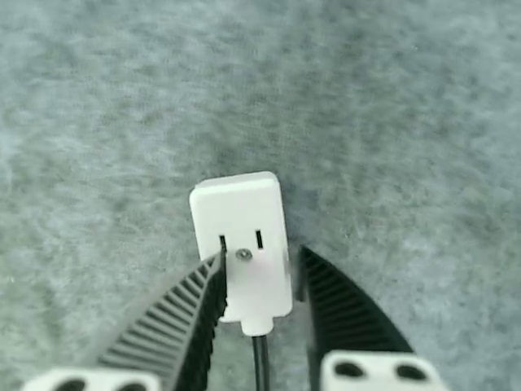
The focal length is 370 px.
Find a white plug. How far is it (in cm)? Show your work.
Pixel: (238, 212)
Edge pixels: (232, 176), (255, 335)
Size in the image = √((255 − 232)² + (335 − 176)²) = 161 px
True size ≈ 5.4 cm
Depth = focal length × true size ÷ size in the image = 370 × 5.4 ÷ 161 = 12.4 cm
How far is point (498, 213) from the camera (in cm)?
14.6
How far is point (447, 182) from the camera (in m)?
0.142
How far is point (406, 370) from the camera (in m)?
0.072
